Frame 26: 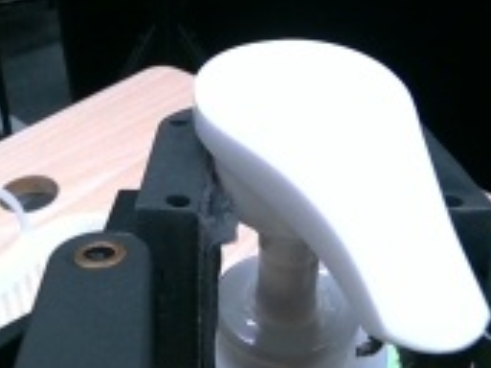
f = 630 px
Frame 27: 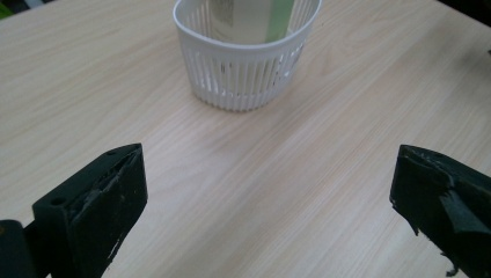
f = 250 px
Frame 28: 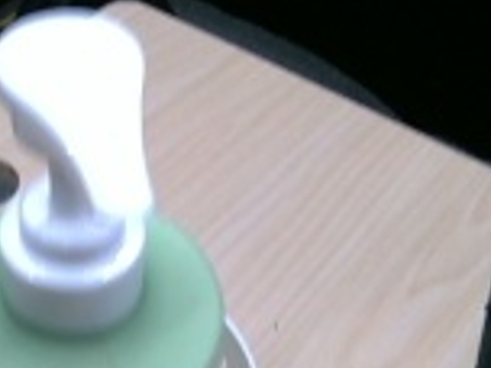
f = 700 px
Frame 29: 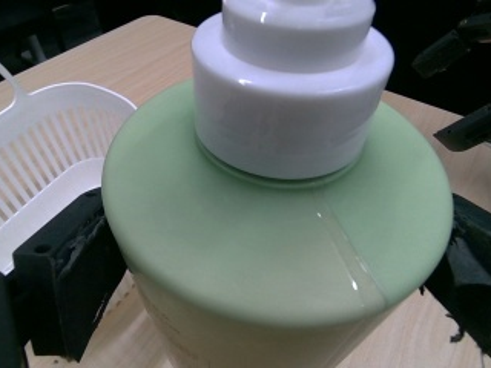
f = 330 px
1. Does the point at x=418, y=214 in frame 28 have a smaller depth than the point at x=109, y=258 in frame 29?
nope
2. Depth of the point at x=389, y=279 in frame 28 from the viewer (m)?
0.5
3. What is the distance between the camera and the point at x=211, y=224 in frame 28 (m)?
0.5
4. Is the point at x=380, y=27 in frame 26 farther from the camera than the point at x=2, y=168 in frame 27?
yep
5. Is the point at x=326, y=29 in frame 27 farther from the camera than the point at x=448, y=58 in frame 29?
yep
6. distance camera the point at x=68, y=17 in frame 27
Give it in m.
0.4
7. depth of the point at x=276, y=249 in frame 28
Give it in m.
0.5
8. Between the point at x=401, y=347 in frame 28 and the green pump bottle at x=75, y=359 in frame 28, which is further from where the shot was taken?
point at x=401, y=347 in frame 28
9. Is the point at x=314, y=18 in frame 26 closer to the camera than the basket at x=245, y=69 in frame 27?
nope
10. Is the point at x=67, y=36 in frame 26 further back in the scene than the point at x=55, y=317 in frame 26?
yep
